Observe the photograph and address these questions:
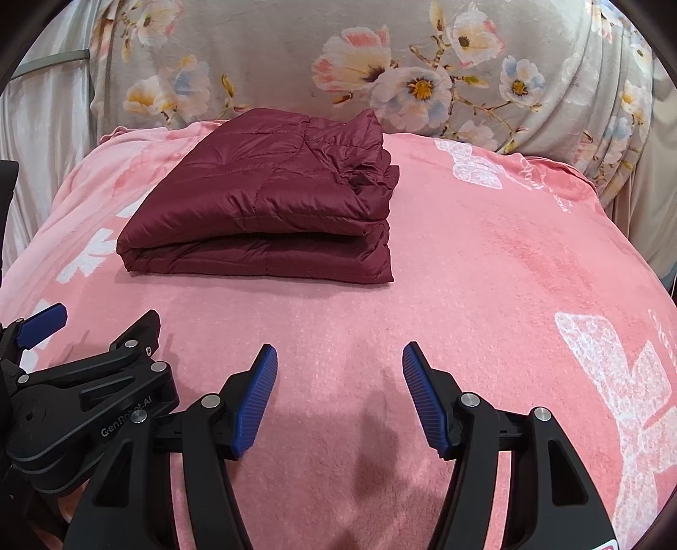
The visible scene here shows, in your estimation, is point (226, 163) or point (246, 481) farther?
point (226, 163)

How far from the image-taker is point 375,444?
115 mm

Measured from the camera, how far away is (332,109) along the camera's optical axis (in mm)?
543

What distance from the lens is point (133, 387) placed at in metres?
0.070

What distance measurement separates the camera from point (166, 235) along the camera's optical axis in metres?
0.172

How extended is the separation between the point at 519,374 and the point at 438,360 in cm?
6.3

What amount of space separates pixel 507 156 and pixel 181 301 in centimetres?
81.9

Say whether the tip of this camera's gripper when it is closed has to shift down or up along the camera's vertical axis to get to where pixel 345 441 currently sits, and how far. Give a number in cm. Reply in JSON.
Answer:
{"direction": "down", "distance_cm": 4.3}

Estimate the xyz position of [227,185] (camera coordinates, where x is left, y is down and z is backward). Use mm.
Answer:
(84, -74, -172)

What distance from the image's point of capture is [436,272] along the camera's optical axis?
217 mm

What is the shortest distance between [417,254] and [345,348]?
4.86 inches

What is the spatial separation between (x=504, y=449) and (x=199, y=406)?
10.0 cm

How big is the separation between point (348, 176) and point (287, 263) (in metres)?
0.086

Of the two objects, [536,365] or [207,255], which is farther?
[207,255]

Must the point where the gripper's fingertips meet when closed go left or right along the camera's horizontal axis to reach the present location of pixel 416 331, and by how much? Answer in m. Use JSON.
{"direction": "right", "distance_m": 0.051}

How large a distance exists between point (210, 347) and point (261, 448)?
74mm

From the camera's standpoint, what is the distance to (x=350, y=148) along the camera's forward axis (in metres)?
0.239

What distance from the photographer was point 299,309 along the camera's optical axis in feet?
0.594

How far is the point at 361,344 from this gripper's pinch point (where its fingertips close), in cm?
3.4

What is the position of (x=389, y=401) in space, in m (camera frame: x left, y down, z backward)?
(-0.027, 0.065, -0.133)

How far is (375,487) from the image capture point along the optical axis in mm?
98

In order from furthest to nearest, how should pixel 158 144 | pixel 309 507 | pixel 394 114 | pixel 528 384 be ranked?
pixel 394 114 > pixel 158 144 > pixel 528 384 > pixel 309 507

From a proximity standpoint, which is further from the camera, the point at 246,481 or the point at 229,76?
the point at 229,76

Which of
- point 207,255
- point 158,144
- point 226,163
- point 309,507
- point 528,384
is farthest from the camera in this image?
point 158,144

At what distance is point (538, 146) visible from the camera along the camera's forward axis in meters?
0.532

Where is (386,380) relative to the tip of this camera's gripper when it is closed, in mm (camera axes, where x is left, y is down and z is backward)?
(-26, 19, -14)

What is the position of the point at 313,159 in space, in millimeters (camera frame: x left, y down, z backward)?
(25, -116, -222)
